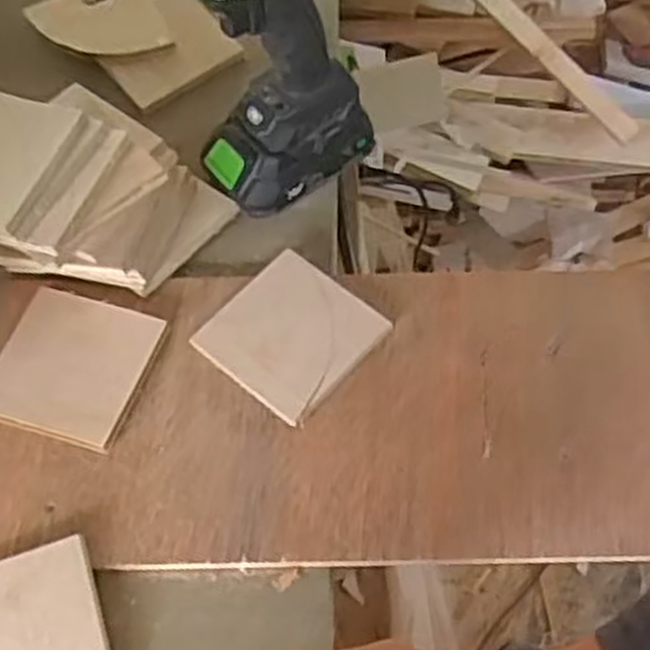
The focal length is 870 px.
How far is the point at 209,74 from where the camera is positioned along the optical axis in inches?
29.19

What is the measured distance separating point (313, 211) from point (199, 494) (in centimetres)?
23.7

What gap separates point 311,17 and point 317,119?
0.074 metres

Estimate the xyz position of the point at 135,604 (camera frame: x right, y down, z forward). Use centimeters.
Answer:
(-11.7, 17.6, 54.7)

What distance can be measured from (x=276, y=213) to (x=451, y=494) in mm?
255

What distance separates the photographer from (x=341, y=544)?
21.56 inches

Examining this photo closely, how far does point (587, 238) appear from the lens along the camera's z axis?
1.534m

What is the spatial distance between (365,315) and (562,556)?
0.214 metres

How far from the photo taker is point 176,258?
65.3cm

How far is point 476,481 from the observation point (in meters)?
0.557

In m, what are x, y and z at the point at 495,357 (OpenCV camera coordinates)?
(0.119, 0.023, 0.593)

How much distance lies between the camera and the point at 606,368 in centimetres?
58.3

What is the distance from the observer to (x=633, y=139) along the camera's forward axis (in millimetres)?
1372

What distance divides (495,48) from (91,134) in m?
0.959

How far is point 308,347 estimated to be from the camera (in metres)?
0.618

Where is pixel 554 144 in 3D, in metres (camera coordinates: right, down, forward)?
(0.377, -0.292, 1.415)

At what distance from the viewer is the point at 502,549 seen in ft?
1.752

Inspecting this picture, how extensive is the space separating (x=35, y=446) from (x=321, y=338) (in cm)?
20.4
